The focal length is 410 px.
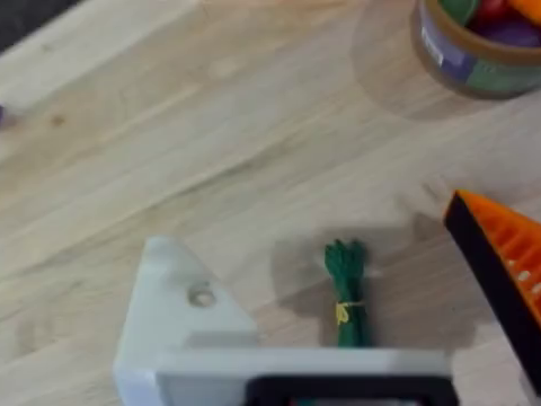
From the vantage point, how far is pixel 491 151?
372 mm

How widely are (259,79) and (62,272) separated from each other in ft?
1.013

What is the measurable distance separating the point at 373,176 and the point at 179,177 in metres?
0.204

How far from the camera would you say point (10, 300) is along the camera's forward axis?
18.22 inches

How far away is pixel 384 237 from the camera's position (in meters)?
0.377

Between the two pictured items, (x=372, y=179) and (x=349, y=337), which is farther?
(x=372, y=179)

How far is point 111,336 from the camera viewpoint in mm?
419

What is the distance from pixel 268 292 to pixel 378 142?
0.583 ft

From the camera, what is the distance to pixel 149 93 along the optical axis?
1.587ft

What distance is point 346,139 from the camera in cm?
40.9

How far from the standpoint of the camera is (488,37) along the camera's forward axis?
0.311 m

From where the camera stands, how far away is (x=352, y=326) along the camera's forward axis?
34.5 cm

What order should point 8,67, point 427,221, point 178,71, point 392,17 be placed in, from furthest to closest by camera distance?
point 8,67, point 178,71, point 392,17, point 427,221

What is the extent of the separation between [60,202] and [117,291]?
0.137 meters

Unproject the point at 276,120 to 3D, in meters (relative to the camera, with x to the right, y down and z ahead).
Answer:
(0.006, -0.087, 0.433)

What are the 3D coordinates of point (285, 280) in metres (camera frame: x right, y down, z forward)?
(0.014, 0.073, 0.388)

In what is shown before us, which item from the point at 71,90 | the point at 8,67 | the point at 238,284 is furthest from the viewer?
the point at 8,67

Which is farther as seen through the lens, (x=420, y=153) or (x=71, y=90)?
(x=71, y=90)

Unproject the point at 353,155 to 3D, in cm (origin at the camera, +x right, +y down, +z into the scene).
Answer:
(8.0, -4.7, 40.3)

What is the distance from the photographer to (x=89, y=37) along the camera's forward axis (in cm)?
53.1

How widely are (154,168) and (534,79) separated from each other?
1.186 ft

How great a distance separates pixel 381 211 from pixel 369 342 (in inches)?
4.58

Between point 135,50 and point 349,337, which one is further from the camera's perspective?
point 135,50
